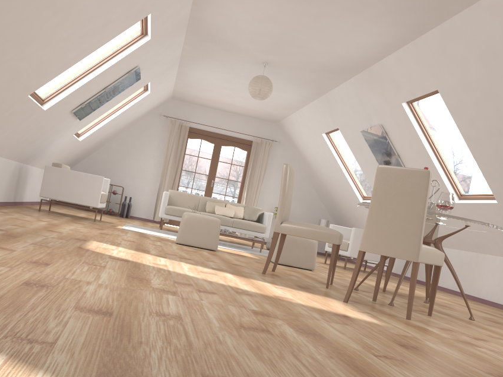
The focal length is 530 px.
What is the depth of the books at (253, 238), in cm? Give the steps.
Endpoints: (242, 236), (262, 238)
Actual span ≈ 29.3 cm
Apparent span = √((262 − 242)² + (238 − 236)²) = 20 px
Distance from the camera = focal length × actual span ÷ apparent span = 530 × 29.3 ÷ 20 = 776.5 cm
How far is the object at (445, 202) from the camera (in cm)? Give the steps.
Endpoints: (445, 192), (445, 213)
Actual span ≈ 16.9 cm
Apparent span = 213 − 192 = 21 px
Distance from the camera = focal length × actual span ÷ apparent span = 530 × 16.9 ÷ 21 = 426.5 cm
